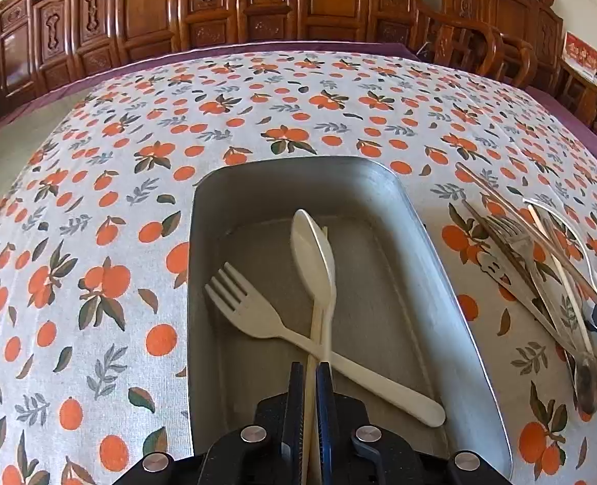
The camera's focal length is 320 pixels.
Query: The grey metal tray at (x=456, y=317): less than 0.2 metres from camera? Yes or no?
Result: Yes
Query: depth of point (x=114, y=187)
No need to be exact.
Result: Around 0.27 metres
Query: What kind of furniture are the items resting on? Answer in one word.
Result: Table
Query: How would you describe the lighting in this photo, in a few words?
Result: Bright, fairly even lighting
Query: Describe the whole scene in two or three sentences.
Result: A grey rectangular tray holding a pale fork, a spoon and a thin stick sits on a cloth patterned with orange fruit and leaves. More utensils lie in a pile to the right of the tray, and carved wooden furniture lines the background. The dark jaws of a gripper reach in from the bottom edge.
